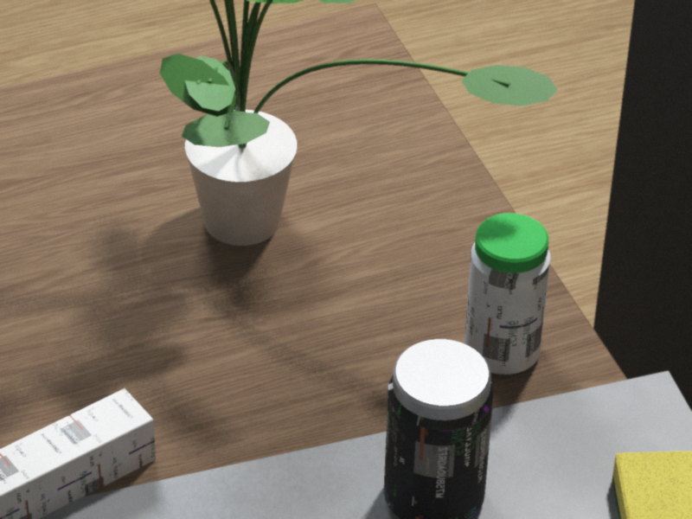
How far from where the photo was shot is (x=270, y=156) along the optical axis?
1.921 m

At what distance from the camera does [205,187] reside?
1920 millimetres

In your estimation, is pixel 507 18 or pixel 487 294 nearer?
pixel 487 294

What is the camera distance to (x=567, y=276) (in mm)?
2903

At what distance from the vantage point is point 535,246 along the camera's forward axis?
5.853ft

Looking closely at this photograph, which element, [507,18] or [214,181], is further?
[507,18]

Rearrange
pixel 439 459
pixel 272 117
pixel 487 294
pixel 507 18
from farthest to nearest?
pixel 507 18
pixel 272 117
pixel 487 294
pixel 439 459

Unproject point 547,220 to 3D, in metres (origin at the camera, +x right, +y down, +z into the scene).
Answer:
(0.253, -0.049, 2.978)

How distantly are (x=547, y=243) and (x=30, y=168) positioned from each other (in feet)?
1.604

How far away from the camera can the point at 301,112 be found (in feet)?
6.862

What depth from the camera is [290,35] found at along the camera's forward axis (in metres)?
2.174

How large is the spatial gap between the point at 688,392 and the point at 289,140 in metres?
0.697

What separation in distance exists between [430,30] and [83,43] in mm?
473

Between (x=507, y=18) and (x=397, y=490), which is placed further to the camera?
(x=507, y=18)

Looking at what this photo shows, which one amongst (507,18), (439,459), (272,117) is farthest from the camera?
(507,18)

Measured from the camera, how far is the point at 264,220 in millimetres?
1945

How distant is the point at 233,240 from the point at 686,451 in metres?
0.426

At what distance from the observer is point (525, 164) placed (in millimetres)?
3055

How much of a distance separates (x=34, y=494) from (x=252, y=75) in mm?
547

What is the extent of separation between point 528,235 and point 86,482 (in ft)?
1.239

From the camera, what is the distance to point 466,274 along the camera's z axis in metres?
1.943

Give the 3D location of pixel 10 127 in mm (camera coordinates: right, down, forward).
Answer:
(-291, -115, 2069)

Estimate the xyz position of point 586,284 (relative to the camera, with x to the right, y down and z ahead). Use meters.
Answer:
(0.292, 0.030, 2.893)
